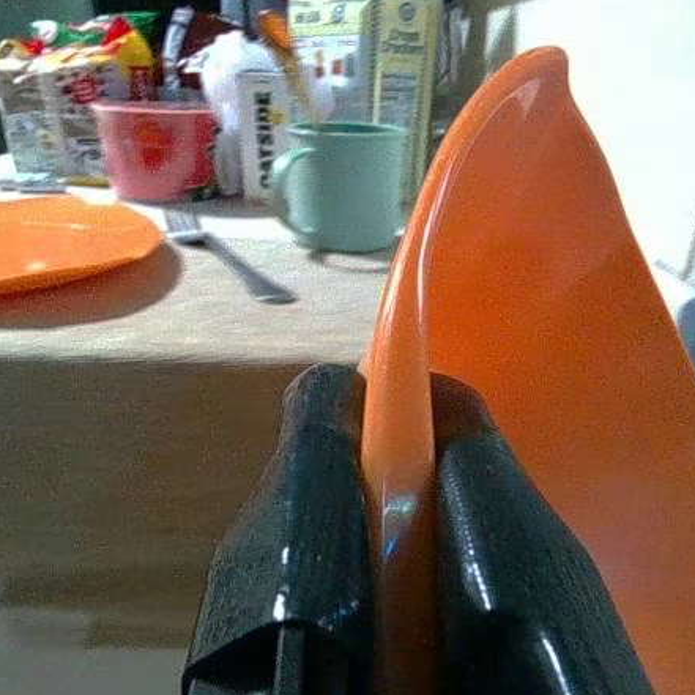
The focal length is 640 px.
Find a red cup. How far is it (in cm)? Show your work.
Position in the image: (156, 144)
Edges: (104, 151), (211, 151)
Apparent size = 211 - 104 = 107 px
Actual size ~ 9.7 cm
Depth = focal length * actual size / apparent size = 640 * 9.7 / 107 = 58.0 cm
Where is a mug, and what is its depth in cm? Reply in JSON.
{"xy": [334, 185], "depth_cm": 42.0}
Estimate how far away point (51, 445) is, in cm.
29.7
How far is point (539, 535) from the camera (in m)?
0.061
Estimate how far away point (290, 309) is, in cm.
34.2
